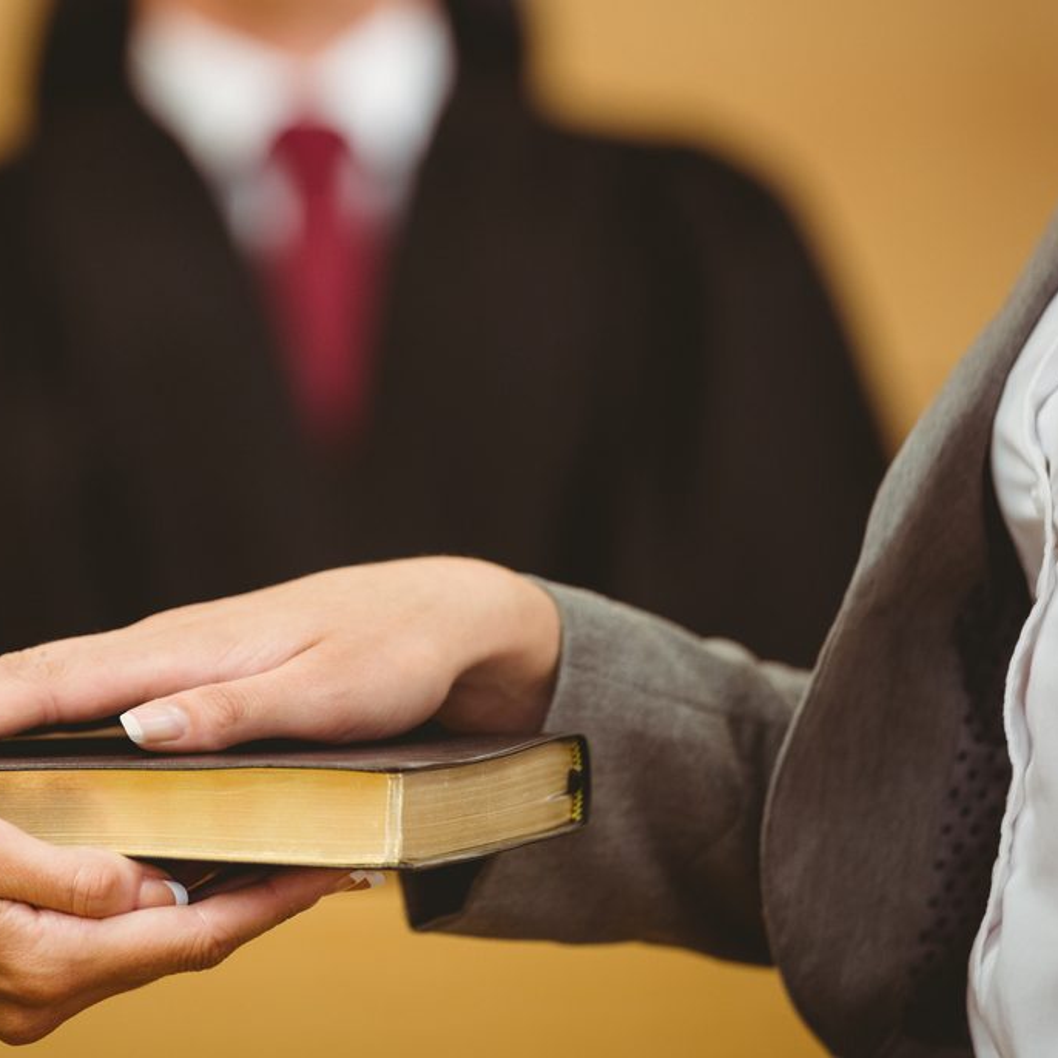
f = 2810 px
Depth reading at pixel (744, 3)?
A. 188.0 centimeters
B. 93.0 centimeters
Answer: A. 188.0 centimeters
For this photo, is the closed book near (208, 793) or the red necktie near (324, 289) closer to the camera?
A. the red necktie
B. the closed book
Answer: B. the closed book
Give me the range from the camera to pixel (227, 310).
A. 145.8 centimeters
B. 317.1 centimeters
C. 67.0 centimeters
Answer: A. 145.8 centimeters
